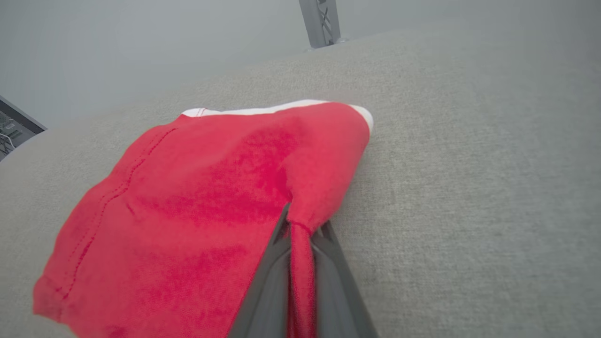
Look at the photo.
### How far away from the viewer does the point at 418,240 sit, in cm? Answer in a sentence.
The point at 418,240 has a depth from the camera of 10.6 centimetres.

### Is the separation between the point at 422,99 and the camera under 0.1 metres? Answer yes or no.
no

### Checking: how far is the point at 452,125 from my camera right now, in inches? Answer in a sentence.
The depth of the point at 452,125 is 5.4 inches.

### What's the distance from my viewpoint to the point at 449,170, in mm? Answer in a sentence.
The estimated depth of the point at 449,170 from the camera is 121 millimetres.

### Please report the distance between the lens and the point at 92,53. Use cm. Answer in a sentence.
The point at 92,53 appears at a camera distance of 55.6 centimetres.

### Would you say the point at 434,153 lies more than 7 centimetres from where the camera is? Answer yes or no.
yes

